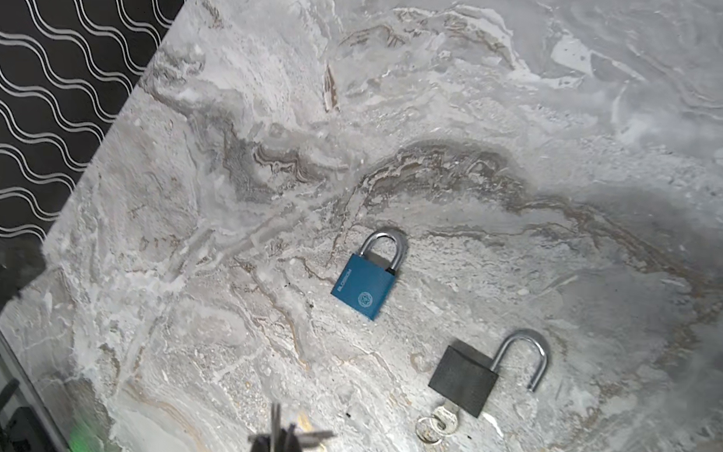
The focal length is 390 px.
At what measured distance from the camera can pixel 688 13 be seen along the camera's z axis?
12.26 inches

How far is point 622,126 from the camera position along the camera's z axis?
29.8 cm

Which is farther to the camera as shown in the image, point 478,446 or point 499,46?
point 499,46

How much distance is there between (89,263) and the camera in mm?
398

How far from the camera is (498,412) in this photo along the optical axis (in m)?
0.259

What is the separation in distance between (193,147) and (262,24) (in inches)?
6.14

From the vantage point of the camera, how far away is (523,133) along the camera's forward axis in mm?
314

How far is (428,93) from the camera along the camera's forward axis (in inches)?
13.66

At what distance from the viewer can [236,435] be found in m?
0.291

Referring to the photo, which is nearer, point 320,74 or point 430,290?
point 430,290

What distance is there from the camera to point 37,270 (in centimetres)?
15.1

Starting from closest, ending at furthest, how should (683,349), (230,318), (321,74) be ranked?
(683,349) < (230,318) < (321,74)

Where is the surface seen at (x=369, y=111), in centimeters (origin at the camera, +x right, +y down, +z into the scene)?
(0.4, -9.4, 35.7)

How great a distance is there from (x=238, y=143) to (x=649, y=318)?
1.114 feet

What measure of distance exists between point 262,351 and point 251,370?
1.6cm

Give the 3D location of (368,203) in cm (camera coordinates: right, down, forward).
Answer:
(0.3, -1.7, 32.8)

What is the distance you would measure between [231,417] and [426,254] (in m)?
0.194

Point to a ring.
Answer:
(429,424)

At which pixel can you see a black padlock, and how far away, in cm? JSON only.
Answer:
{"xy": [462, 379], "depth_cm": 25.8}
